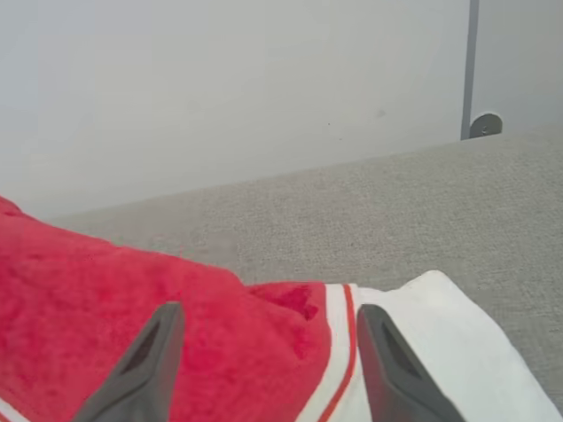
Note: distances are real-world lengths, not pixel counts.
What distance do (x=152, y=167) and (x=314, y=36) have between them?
260mm

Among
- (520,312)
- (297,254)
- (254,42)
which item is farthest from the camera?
(254,42)

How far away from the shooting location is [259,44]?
50.7cm

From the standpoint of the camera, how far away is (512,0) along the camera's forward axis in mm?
527

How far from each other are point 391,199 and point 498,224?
0.236 feet

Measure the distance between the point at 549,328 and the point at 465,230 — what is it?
0.267 ft

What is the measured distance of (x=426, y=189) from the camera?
0.323 m

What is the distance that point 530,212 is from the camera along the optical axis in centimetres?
28.1

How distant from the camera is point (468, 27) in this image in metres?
0.519

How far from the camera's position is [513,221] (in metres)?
0.277

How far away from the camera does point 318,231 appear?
30.0 centimetres

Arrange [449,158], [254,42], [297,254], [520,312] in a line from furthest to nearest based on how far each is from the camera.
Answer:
[254,42]
[449,158]
[297,254]
[520,312]

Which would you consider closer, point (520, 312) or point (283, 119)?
point (520, 312)

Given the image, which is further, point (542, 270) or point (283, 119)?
point (283, 119)

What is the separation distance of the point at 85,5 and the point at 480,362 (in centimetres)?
50.1

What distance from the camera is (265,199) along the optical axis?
35.6cm

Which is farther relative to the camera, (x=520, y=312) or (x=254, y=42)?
(x=254, y=42)

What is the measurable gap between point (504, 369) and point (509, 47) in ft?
1.625

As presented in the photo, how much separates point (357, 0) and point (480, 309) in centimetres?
39.2

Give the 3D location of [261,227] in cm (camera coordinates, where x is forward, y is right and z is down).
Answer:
(31.7, -1.5, 1.2)

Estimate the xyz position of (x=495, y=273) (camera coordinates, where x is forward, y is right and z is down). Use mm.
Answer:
(243, 117, 35)

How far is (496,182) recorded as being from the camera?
0.315 m

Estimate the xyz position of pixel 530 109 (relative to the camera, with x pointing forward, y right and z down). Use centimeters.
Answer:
(60.6, 33.4, -13.6)
